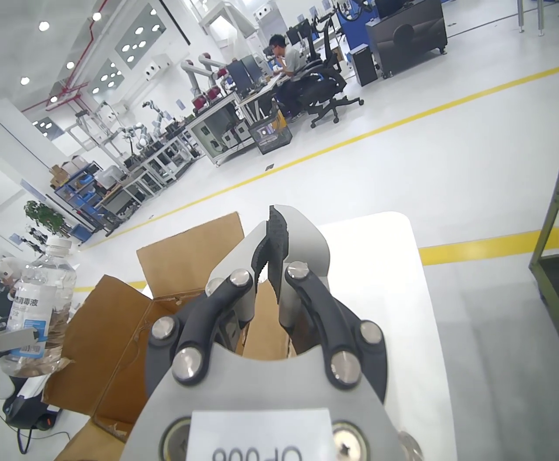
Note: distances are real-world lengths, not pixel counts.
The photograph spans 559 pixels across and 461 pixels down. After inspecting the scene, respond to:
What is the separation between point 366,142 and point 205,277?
2.016 m

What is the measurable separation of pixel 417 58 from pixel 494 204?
2.904 m

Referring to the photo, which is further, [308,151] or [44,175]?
[44,175]

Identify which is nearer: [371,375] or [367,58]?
[371,375]

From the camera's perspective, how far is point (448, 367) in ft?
2.185

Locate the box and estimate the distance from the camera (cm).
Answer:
(119,323), 41.4 cm

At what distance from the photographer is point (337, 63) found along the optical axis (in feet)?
7.808

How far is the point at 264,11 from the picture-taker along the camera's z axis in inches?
189.67

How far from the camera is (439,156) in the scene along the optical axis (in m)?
1.339

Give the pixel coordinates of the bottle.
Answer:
[38, 305]

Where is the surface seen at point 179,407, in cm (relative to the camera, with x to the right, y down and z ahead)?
(-2.3, 4.7, 5.0)

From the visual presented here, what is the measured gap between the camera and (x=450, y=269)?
871 millimetres

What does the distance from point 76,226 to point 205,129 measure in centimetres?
463.0

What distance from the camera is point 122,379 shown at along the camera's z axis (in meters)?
0.384

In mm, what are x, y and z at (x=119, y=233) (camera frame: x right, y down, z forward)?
(-3241, 260, 4363)

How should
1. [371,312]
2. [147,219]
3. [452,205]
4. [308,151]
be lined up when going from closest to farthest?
[371,312], [452,205], [308,151], [147,219]

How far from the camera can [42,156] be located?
15.252 feet

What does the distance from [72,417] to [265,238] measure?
8.041 feet

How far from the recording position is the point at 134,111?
605.6 cm
